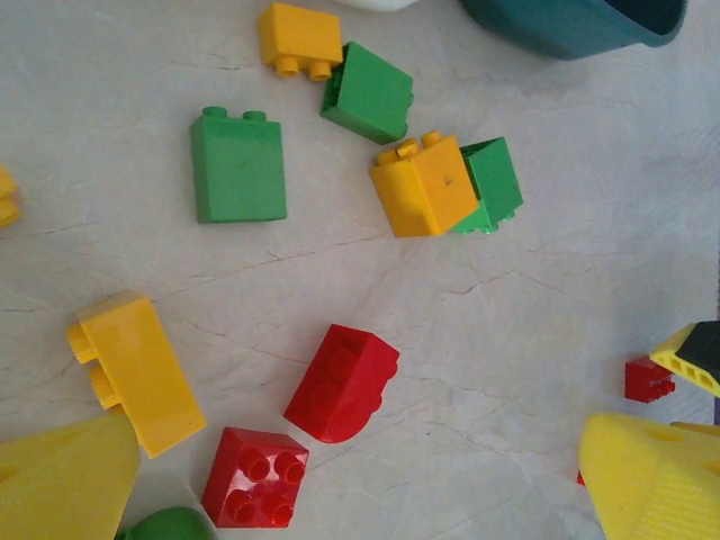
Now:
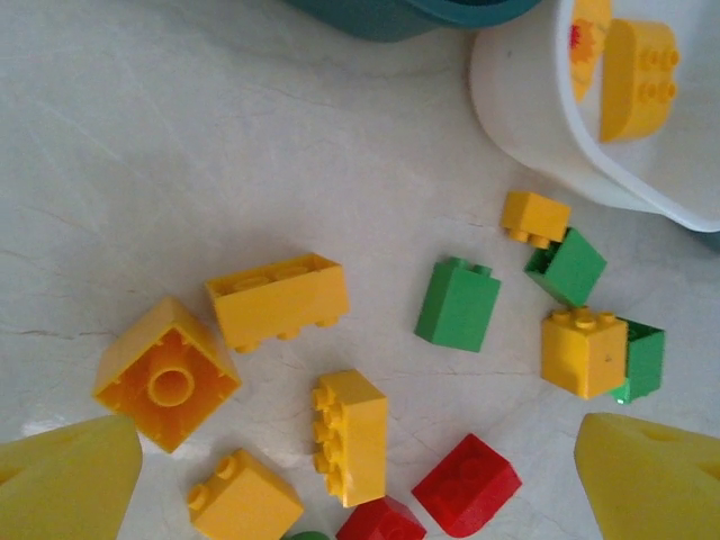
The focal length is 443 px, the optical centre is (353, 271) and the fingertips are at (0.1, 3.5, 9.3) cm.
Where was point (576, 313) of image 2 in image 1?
[399, 145]
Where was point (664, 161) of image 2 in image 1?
out of view
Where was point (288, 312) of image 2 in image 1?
out of view
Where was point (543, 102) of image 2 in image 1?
out of view
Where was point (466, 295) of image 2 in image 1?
[236, 150]
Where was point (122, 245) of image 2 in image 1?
out of view
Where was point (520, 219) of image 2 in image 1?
[275, 42]
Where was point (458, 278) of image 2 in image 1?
[216, 130]
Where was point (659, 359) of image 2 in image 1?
[510, 169]
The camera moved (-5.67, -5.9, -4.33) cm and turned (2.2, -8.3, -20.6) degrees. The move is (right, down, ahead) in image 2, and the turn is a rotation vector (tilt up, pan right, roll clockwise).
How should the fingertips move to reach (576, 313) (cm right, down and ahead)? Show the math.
Same point in image 1: (399, 145)
Lens distortion: small
Without the rotation = (399, 145) rotated by (-2.2, 8.3, 20.6) degrees = (503, 195)
Parallax in y = 195 - 313 = -118 px
Pixels from centre = 195 - 271 = -76 px
Depth = (focal length * move down - pixels from centre * move ahead) / parallax = (443 * (-5.9) - (-76) * (-4.33)) / (-118) = (-2613.7 - 329.08) / (-118) = -2942.78 / (-118) = 24.9 cm
Right of the camera = (x - centre x) * depth / focal length = (576 - 353) * 24.9 / 443 = 12.5 cm
Down from the camera = (y - centre y) * depth / focal length = (313 - 271) * 24.9 / 443 = 2.4 cm
Offset = (right, down, depth) - fingertips = (12.5, 2.4, 24.9) - (0.1, 3.5, 9.3) = (12.4, -1.1, 15.6) cm
If I closed now, would that point be between the fingertips? no
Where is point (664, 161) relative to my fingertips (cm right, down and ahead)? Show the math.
Same point in image 1: out of view, so can't triangulate
Estimated depth: about 25.8 cm
Right of the camera: about 18.4 cm
Down from the camera: about -6.5 cm
Offset = (right, down, depth) - fingertips = (18.4, -6.5, 25.8) - (0.1, 3.5, 9.3) = (18.3, -10.0, 16.5) cm
If I closed now, would that point be between the fingertips? no
